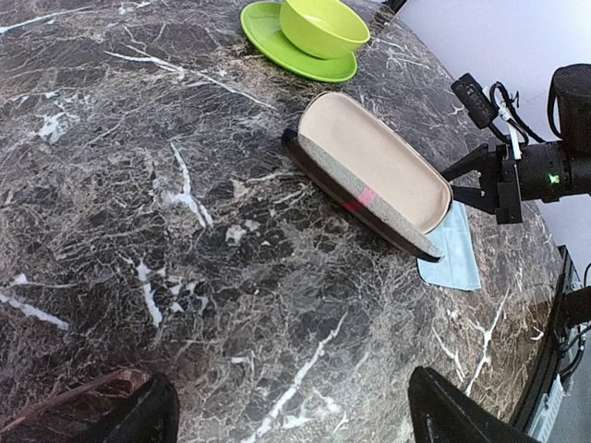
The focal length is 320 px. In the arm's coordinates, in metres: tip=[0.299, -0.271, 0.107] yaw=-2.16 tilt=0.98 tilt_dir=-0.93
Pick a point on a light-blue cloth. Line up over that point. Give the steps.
Light-blue cloth: pixel (456, 271)
Going straight down, the gripper lands at: (222, 382)
Error right in the image ≈ 0.238 m
Error up in the image ≈ 0.097 m
Image right, in the arm's axes = (cos(yaw), sin(yaw)) = (cos(-2.16), sin(-2.16)) = (-0.556, -0.831)
Image up, in the arm's axes = (-sin(yaw), cos(yaw)) = (0.831, -0.556)
Move = error right · image right + error up · image up = 0.238 · (-0.556, -0.831) + 0.097 · (0.831, -0.556) = (-0.052, -0.252) m
Goal = tip + move = (0.299, -0.271) + (-0.052, -0.252) = (0.247, -0.523) m
Distance to move = √((-0.052)² + (-0.252)²) = 0.257 m
Already lined up (within 0.02 m)? 0.257 ≥ 0.02, so no
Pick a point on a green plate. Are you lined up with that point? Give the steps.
Green plate: pixel (259, 17)
Going straight down, the gripper lands at: (222, 382)
Error right in the image ≈ -0.002 m
Error up in the image ≈ 0.362 m
Image right, in the arm's axes = (cos(yaw), sin(yaw)) = (cos(-2.16), sin(-2.16)) = (-0.556, -0.831)
Image up, in the arm's axes = (-sin(yaw), cos(yaw)) = (0.831, -0.556)
Move = error right · image right + error up · image up = -0.002 · (-0.556, -0.831) + 0.362 · (0.831, -0.556) = (0.302, -0.200) m
Goal = tip + move = (0.299, -0.271) + (0.302, -0.200) = (0.601, -0.471) m
Distance to move = √(0.302² + (-0.200)²) = 0.362 m
Lined up (within 0.02 m)? 0.362 ≥ 0.02, so no
